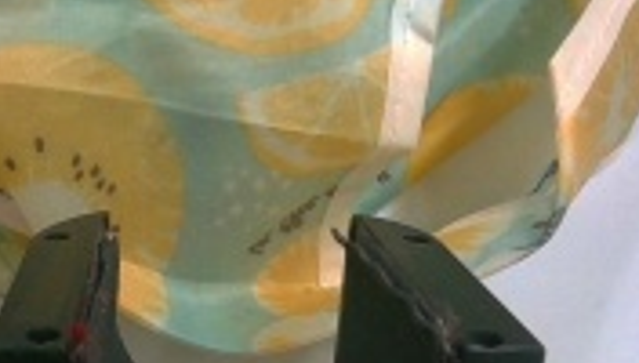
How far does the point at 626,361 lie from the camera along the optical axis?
0.157 metres

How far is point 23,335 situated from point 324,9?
6.7 centimetres

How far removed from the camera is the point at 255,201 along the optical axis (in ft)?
0.350

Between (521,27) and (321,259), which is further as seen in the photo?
(521,27)

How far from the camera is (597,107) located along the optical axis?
12.1 cm

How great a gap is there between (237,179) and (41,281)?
36mm

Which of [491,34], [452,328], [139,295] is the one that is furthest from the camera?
[491,34]

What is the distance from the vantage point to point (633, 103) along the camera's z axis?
136 mm

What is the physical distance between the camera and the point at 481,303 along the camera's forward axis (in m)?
0.078

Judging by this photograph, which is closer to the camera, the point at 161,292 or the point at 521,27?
the point at 161,292

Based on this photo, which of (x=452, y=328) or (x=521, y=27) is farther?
(x=521, y=27)

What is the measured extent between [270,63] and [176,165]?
0.83 inches

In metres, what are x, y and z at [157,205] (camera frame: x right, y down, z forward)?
(-0.021, 0.003, 0.099)

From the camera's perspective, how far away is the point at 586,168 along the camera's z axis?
0.380 ft

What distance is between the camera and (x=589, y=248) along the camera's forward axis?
17.7 centimetres

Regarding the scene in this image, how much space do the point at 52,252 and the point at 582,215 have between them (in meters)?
0.131

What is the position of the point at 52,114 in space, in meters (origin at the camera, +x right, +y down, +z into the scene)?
(-0.034, -0.009, 0.097)

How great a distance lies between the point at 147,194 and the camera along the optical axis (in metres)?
0.098

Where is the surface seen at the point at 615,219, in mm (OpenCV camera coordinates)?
(62, 9, 186)

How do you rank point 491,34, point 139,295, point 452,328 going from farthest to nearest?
point 491,34 > point 139,295 > point 452,328

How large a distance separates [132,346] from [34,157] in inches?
2.08

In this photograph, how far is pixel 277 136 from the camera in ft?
0.364

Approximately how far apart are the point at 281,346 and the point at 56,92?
43 mm
